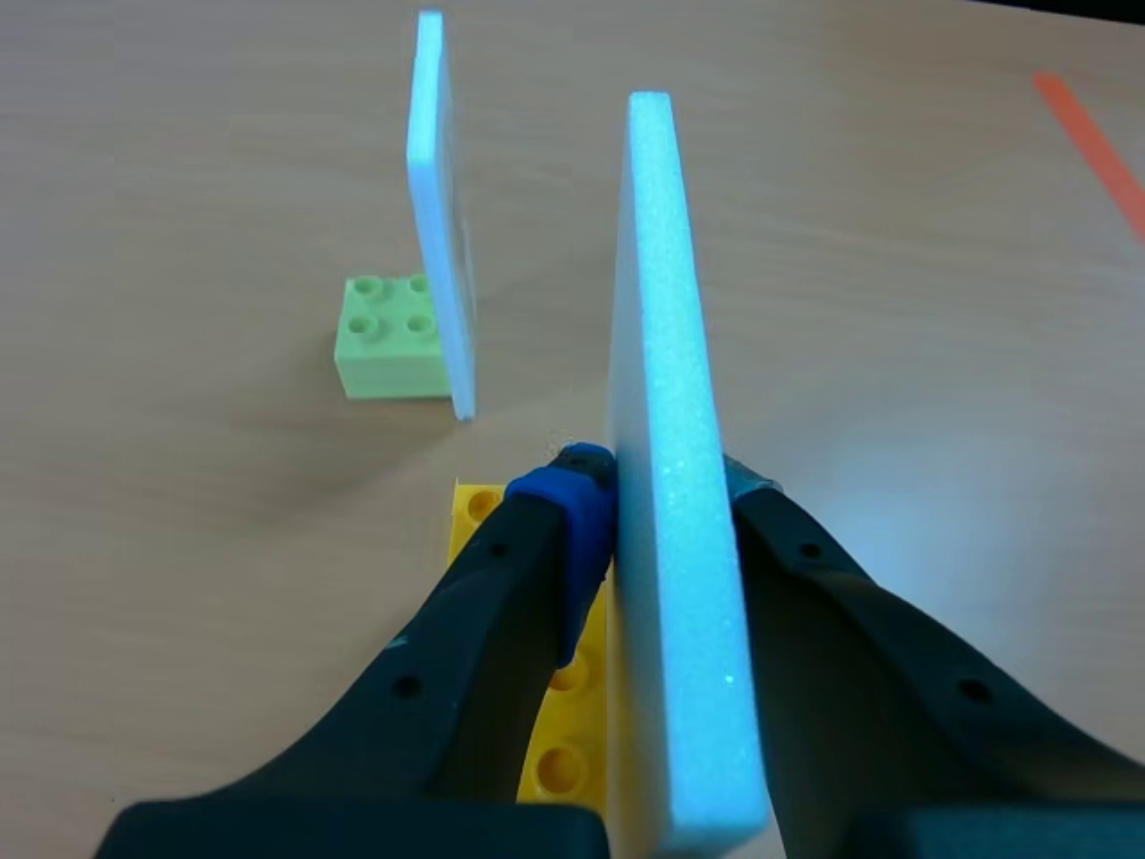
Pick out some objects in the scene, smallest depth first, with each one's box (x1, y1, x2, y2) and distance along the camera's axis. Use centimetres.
- yellow toy brick: [447, 485, 608, 818]; 12.1 cm
- green toy brick: [335, 276, 449, 399]; 19.5 cm

